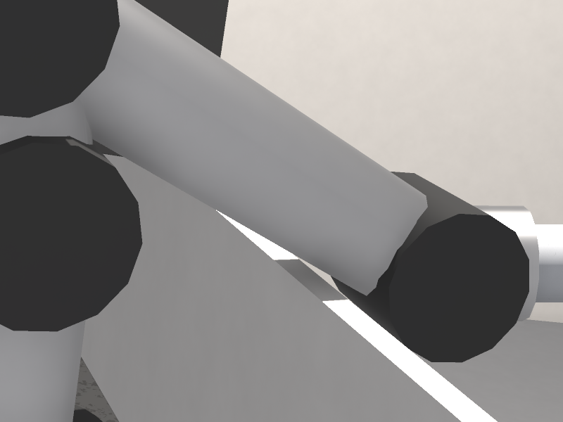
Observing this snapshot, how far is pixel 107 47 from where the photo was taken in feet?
2.069

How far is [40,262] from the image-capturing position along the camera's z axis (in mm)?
649

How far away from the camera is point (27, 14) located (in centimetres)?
61.3

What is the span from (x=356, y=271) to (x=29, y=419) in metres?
0.228

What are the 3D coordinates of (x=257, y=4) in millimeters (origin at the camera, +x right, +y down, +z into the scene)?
(-76, -665, 4053)

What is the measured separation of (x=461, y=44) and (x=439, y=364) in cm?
108.6

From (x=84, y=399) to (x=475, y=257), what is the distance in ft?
0.951

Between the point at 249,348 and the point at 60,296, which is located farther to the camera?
the point at 249,348

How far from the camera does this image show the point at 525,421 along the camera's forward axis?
3.531m

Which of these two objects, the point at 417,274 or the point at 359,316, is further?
the point at 417,274

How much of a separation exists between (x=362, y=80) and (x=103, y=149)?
3177mm

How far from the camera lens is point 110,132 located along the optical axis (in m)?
0.686

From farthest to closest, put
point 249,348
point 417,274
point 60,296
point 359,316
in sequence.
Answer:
point 249,348, point 417,274, point 359,316, point 60,296

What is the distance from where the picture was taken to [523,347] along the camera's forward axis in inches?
164.70

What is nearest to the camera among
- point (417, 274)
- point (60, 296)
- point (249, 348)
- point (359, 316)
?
point (60, 296)

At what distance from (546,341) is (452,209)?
3607 millimetres

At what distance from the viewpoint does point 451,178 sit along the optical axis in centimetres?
432.3

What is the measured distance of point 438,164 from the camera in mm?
4301

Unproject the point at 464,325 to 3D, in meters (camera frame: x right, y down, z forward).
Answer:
(0.119, 0.075, 0.819)

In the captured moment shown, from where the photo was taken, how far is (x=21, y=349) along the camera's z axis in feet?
2.219

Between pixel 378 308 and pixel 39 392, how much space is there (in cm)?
23.5

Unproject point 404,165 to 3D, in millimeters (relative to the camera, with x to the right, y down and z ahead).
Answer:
(418, -154, 4281)

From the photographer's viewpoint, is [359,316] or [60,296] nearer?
[60,296]
